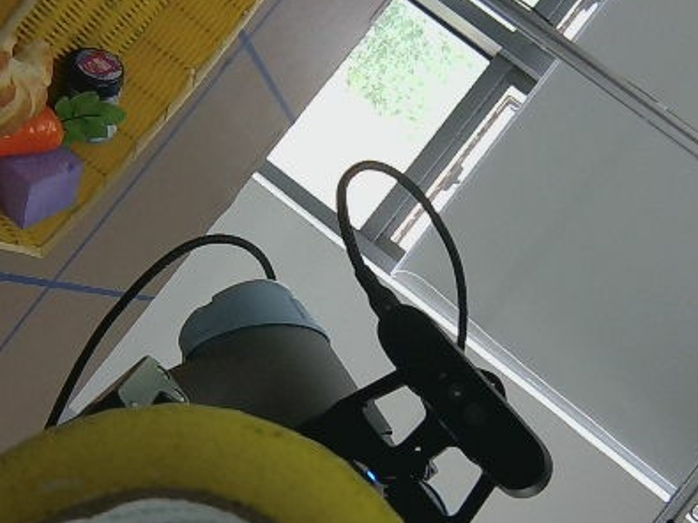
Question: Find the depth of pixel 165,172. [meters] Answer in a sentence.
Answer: From where the picture was taken, pixel 165,172 is about 1.128 meters away.

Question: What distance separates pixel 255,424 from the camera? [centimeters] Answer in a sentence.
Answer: Looking through the camera, pixel 255,424 is about 14.4 centimeters away.

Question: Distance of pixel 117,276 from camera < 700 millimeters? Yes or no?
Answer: no

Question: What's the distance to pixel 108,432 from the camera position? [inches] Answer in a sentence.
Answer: Pixel 108,432 is at a depth of 5.7 inches.

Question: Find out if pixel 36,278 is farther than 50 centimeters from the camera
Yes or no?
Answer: yes

